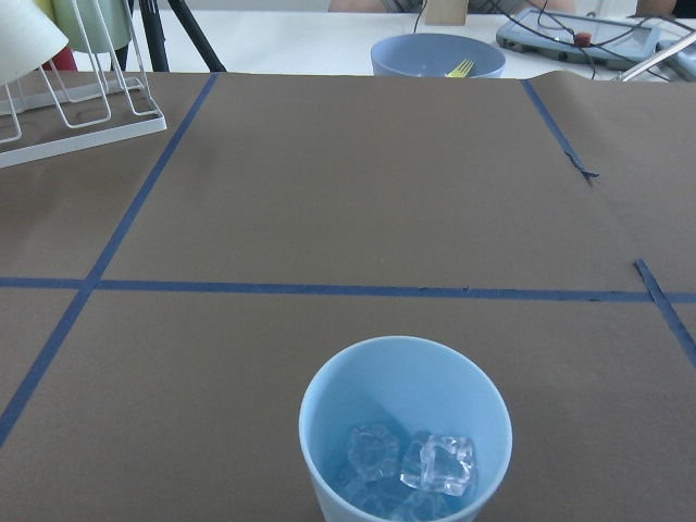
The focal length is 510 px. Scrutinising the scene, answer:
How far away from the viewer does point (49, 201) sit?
1.433 ft

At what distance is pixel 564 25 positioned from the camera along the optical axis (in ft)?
3.48

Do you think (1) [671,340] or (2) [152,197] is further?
(2) [152,197]

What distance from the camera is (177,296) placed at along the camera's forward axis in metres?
0.35

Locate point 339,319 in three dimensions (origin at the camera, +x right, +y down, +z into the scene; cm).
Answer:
(-0.6, 3.7, 33.7)

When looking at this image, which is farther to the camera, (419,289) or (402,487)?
(419,289)

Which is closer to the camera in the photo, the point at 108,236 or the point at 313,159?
the point at 108,236

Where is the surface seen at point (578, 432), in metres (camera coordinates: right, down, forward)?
(0.125, 0.092, 0.275)

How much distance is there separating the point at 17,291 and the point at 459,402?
31.4cm

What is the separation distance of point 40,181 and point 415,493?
1.413 feet

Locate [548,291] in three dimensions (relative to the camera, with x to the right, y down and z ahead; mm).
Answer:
(142, 20, 358)

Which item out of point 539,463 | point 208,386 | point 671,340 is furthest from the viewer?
point 671,340

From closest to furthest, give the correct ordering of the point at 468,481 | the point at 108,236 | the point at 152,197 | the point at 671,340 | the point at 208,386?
the point at 468,481 → the point at 208,386 → the point at 671,340 → the point at 108,236 → the point at 152,197

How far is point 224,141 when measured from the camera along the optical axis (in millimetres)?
521

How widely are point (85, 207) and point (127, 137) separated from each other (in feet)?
0.40

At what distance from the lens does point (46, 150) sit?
489 millimetres

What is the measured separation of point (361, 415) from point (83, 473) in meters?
0.15

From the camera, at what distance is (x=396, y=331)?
33.0 cm

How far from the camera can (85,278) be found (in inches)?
14.31

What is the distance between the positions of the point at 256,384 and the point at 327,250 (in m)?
0.13

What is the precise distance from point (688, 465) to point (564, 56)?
917 mm

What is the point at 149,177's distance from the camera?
0.47 meters

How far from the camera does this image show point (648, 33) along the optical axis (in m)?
1.04
